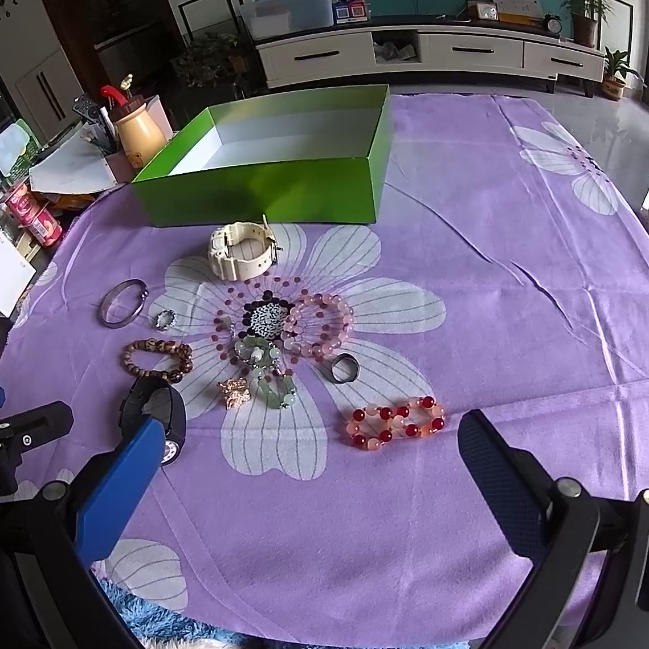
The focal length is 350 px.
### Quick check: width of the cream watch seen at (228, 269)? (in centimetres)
approximately 6.3 centimetres

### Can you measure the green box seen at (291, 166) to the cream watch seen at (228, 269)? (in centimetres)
approximately 10.7 centimetres

